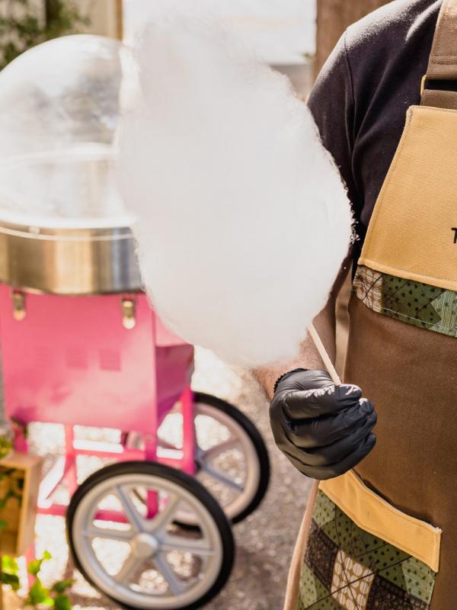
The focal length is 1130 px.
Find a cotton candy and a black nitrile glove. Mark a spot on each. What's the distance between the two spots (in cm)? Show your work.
Cotton candy: pixel (228, 192), depth ≈ 113.7 cm
Black nitrile glove: pixel (321, 423), depth ≈ 109.1 cm
Gap across the image ≈ 24.4 cm
Depth gap = 113.7 - 109.1 = 4.6 cm
Total distance = √(gap across the image² + depth gap²) = √(24.4² + 4.6²) = 24.8 cm
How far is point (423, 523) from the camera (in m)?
1.26
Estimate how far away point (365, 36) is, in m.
1.31
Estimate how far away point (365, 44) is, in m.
1.31
